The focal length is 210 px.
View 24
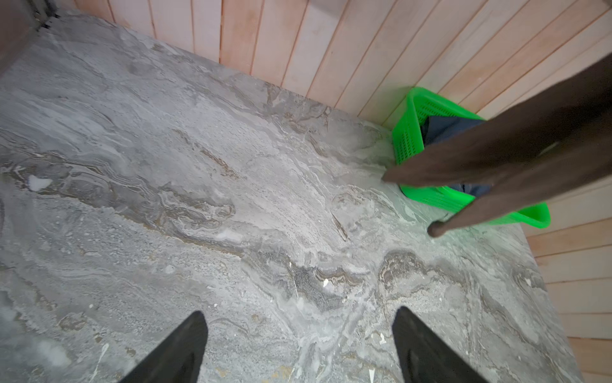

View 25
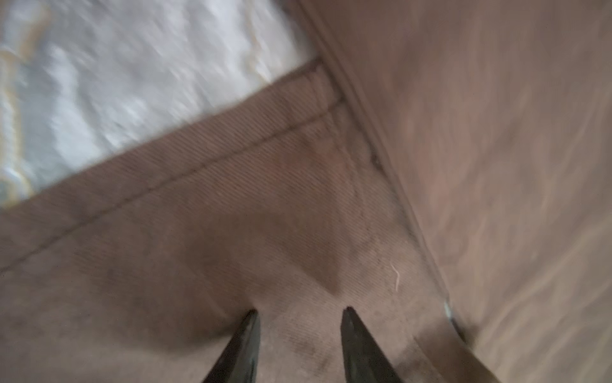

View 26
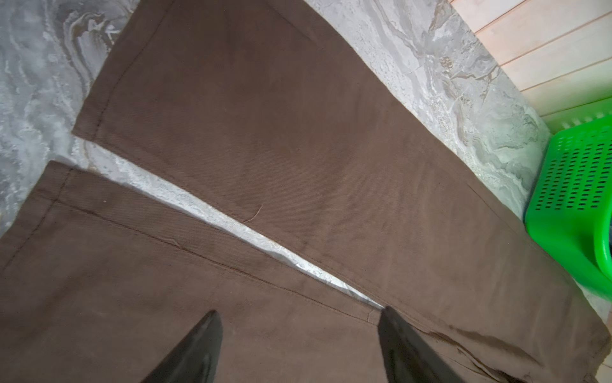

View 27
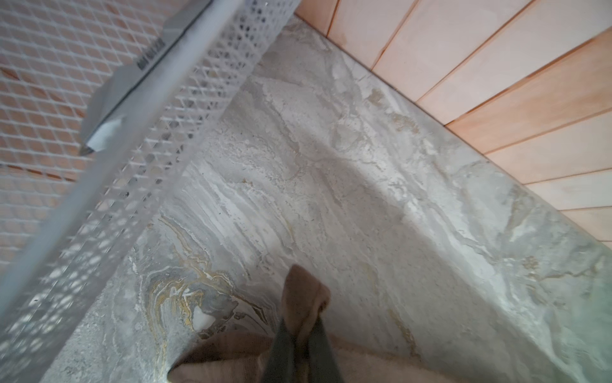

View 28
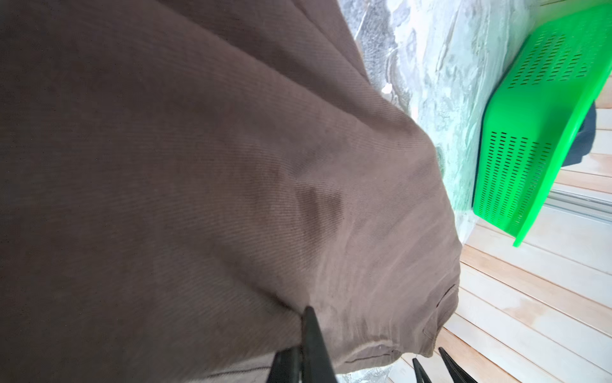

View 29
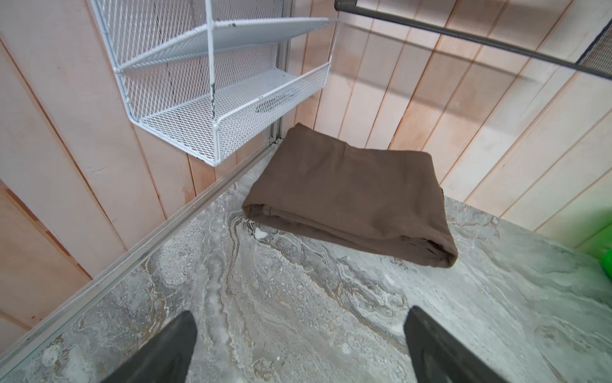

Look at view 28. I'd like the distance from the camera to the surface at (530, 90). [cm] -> Around 28.1 centimeters.
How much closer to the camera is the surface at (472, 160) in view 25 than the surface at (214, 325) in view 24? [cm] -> 15.5 centimeters.
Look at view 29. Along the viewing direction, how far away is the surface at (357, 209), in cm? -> Around 37.5 centimeters.
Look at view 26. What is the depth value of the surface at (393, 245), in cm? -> Around 28.1 centimeters.
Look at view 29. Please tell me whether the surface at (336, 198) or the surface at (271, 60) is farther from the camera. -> The surface at (271, 60).
